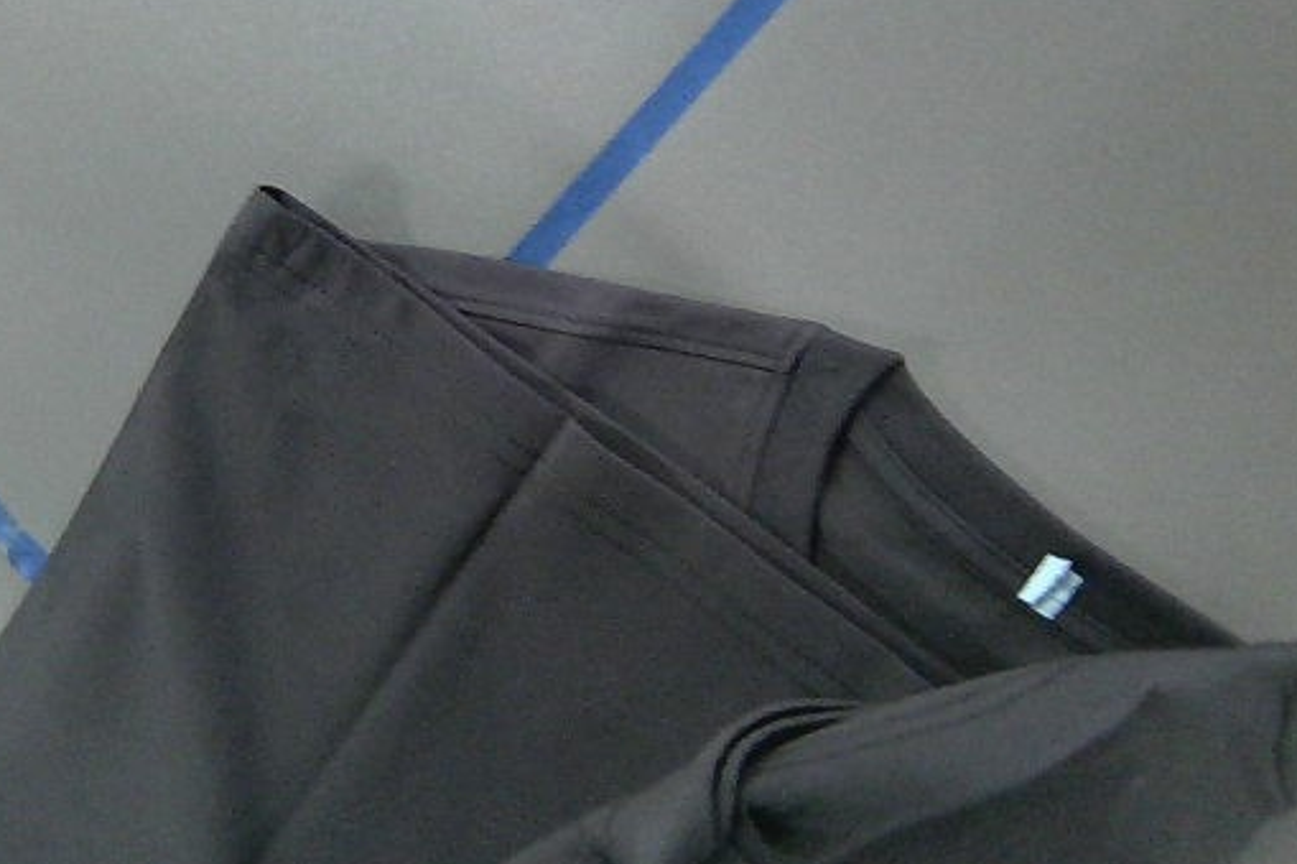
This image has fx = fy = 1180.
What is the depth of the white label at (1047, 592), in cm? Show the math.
Real span ≈ 1.5 cm
Edge pixels: (1032, 611), (1072, 561)
Span in the image = √((1072 - 1032)² + (611 - 561)²) = 64 px
Distance = focal length × real span / span in the image = 1180 × 1.5 / 64 = 27.7 cm
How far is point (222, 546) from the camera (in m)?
0.327
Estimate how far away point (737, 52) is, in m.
0.299
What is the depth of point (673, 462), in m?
0.295
